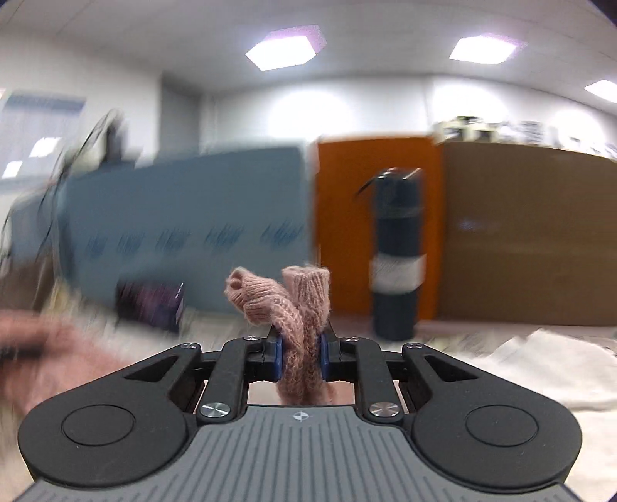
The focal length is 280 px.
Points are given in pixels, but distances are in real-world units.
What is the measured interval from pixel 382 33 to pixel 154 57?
244.5 cm

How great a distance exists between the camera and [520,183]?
1.044ft

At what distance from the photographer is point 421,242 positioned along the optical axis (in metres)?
0.338

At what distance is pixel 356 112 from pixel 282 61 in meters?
1.184

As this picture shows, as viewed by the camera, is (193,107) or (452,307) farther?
(193,107)

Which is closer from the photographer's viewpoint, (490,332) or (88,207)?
(490,332)

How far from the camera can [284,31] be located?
2205 mm

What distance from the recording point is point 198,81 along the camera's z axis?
322.9cm

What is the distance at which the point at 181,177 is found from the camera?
1.305 feet

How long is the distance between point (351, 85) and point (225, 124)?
1.946 m

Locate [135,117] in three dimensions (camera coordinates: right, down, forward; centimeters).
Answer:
(-185.4, -157.8, 259.5)

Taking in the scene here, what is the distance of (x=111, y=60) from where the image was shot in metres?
2.013

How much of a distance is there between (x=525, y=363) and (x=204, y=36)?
3.198m

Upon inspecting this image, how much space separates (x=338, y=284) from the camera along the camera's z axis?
46.0 centimetres

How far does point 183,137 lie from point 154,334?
12.688 feet

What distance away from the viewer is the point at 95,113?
2.039 m

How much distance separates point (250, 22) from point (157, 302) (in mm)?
2771

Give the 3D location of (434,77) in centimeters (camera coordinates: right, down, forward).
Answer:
(182.5, -242.0, 301.4)

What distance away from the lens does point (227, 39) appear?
2256 mm

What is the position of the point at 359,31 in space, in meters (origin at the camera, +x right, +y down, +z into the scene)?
(0.608, -2.274, 2.201)

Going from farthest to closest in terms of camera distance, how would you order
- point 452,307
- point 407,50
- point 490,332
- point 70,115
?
point 407,50 → point 70,115 → point 452,307 → point 490,332

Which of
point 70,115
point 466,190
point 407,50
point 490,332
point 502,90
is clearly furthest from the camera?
point 502,90

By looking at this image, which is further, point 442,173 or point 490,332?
point 442,173
